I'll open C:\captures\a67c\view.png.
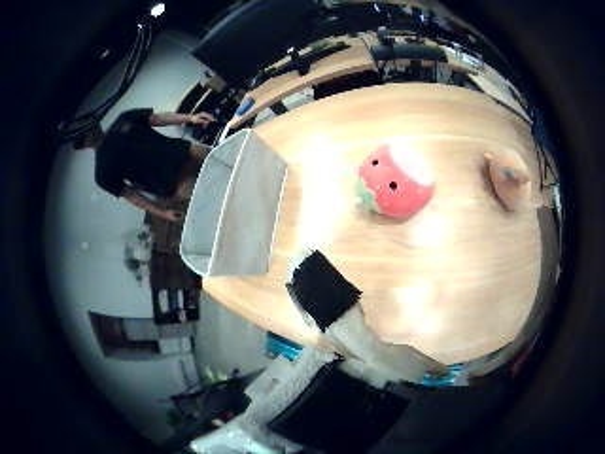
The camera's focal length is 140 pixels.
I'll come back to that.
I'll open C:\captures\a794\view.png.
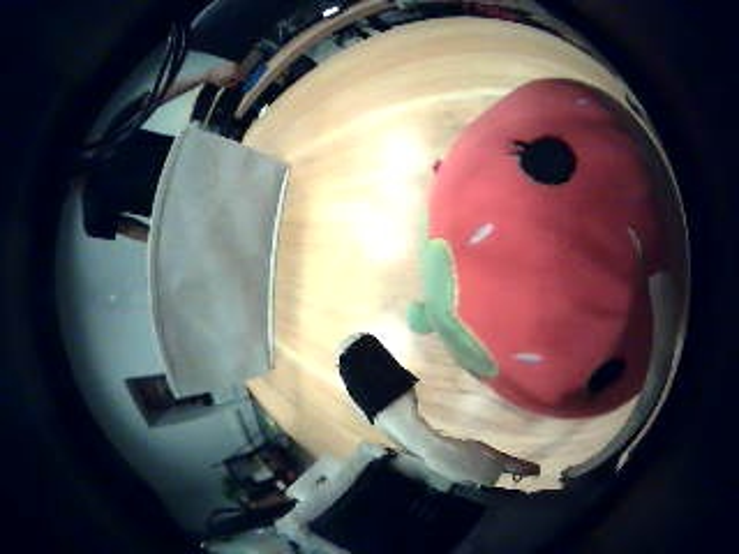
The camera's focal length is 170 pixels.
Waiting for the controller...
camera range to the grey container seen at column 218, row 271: 16.1 centimeters
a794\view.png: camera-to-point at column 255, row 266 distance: 20.1 centimeters
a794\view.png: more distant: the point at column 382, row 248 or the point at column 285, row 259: the point at column 285, row 259
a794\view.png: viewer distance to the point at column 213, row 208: 14.4 centimeters
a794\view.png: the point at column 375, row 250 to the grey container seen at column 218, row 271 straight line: 18.0 centimeters
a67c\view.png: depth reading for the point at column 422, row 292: 18.2 centimeters
